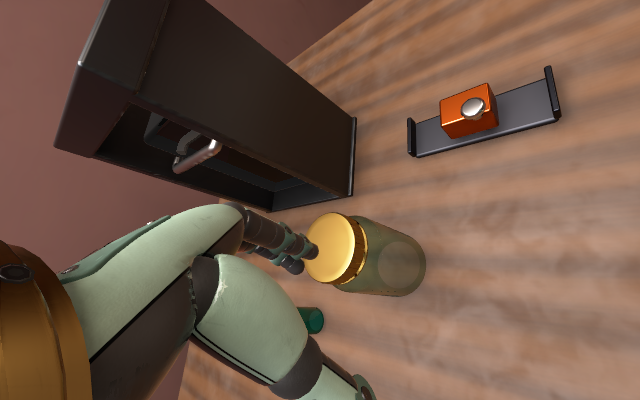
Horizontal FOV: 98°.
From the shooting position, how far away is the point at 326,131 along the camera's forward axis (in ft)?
1.328

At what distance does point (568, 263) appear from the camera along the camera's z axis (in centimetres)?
23.6

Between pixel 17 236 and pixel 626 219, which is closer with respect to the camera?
pixel 626 219

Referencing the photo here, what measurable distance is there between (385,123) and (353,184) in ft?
0.339

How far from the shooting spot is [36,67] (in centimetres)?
56.3

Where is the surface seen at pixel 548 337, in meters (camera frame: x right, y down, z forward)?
(0.190, 0.114, 0.232)

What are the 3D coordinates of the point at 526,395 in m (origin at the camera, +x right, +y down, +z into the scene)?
(0.171, 0.162, 0.231)

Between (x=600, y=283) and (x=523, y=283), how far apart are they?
1.98 inches

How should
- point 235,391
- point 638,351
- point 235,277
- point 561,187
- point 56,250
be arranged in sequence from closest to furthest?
point 235,277 < point 638,351 < point 561,187 < point 235,391 < point 56,250

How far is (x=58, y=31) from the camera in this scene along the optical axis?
1.959 ft

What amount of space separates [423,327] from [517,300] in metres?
0.095

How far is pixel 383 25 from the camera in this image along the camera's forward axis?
0.486m

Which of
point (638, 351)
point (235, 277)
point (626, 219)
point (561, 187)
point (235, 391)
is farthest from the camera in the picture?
point (235, 391)

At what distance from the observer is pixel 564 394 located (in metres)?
0.216

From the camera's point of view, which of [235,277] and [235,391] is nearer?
[235,277]

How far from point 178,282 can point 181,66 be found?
261mm

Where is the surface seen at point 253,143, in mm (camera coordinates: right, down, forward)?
(-73, -62, 306)

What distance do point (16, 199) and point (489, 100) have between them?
2.537ft

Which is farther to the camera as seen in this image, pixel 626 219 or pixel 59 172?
pixel 59 172

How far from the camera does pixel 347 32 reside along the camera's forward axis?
555 millimetres

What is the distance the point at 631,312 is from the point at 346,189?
302mm

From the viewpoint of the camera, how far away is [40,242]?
0.529m

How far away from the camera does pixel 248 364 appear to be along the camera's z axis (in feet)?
0.242
